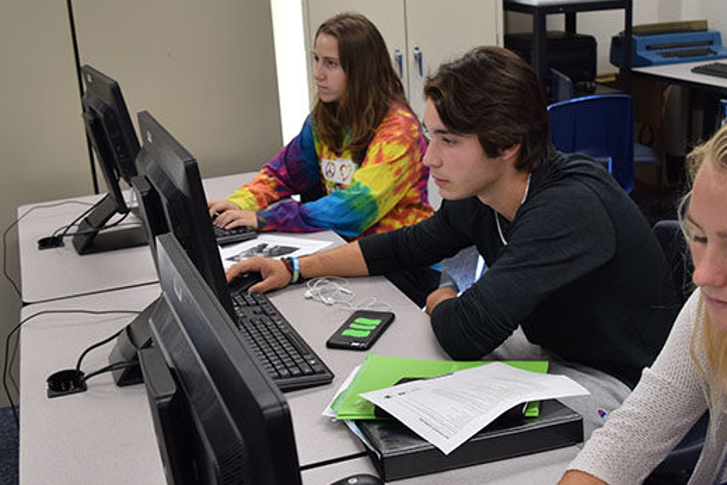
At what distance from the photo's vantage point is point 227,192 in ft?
10.7

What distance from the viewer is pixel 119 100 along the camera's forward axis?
2252 millimetres

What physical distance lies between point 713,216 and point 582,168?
2.41 feet

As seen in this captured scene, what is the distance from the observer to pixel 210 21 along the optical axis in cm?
340

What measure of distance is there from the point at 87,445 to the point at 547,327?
836mm

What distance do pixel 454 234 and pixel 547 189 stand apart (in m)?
0.43

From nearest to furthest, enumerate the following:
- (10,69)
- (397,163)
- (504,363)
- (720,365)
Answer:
(720,365)
(504,363)
(397,163)
(10,69)

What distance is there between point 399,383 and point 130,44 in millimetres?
2114

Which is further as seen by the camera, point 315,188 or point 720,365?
point 315,188

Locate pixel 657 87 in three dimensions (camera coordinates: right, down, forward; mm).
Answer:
(1510, -793, 5191)

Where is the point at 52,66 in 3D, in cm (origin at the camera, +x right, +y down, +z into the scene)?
(-101, -57, 329)

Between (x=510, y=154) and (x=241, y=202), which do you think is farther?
(x=241, y=202)

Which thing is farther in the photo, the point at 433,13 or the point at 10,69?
the point at 433,13

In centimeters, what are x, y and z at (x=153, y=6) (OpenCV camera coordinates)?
(-69, -77, 333)

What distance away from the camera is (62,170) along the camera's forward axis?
11.1 ft

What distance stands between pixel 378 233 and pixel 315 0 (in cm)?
176

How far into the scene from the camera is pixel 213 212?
9.06 ft

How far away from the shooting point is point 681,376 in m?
1.31

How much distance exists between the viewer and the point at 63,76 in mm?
3302

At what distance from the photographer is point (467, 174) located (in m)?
1.87

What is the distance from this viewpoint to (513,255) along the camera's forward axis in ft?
5.81

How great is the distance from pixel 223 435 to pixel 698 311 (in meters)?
0.72

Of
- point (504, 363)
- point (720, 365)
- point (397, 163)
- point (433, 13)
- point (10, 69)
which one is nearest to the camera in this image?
point (720, 365)
